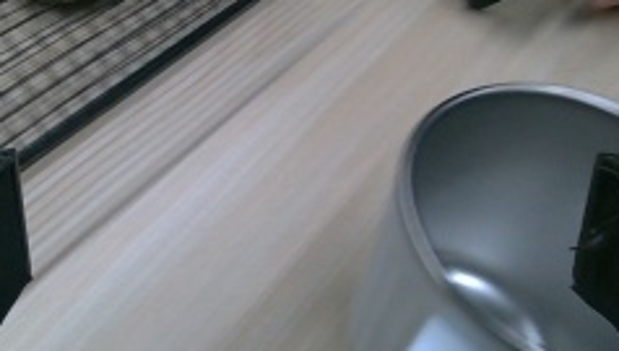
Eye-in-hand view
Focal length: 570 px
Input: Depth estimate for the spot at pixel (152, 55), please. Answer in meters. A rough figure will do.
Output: 0.30m
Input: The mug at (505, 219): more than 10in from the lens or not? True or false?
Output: false
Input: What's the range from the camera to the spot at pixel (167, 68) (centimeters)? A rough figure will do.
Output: 30cm
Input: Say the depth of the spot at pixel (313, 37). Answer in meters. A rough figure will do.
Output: 0.33m
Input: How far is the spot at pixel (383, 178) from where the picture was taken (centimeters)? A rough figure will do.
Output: 27cm
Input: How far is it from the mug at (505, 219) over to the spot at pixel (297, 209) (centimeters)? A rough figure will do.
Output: 9cm
